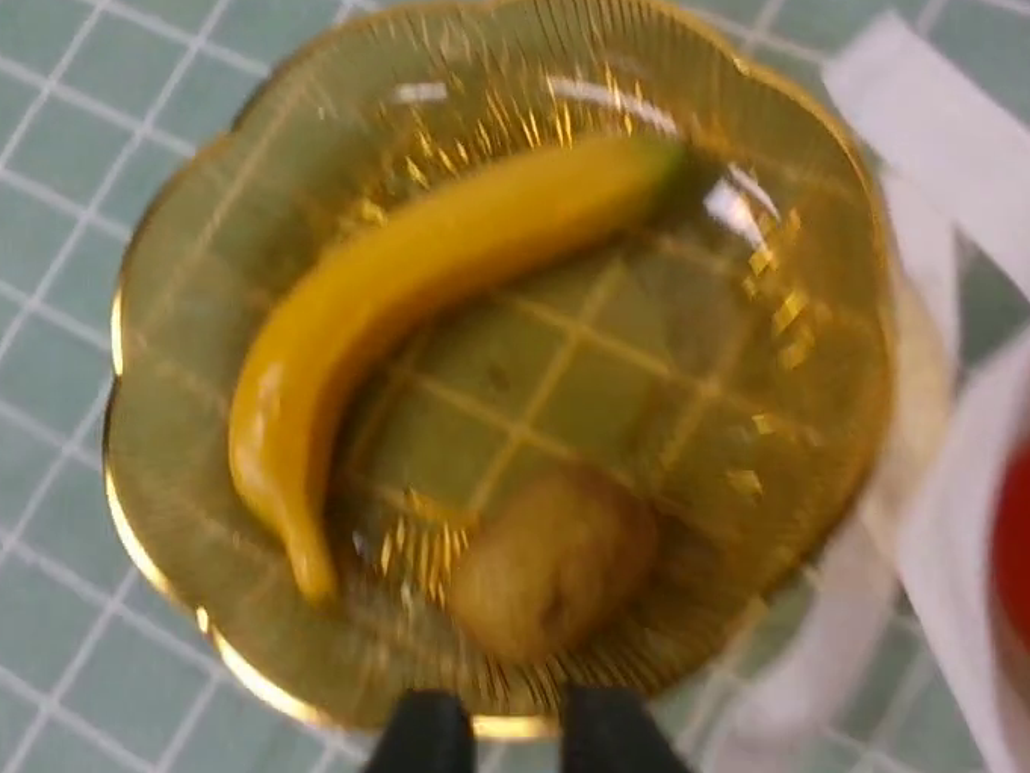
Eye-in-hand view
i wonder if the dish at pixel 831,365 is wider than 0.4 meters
no

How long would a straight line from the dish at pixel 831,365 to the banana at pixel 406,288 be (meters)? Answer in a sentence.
Taking depth into account, the dish at pixel 831,365 and the banana at pixel 406,288 are 0.125 meters apart.

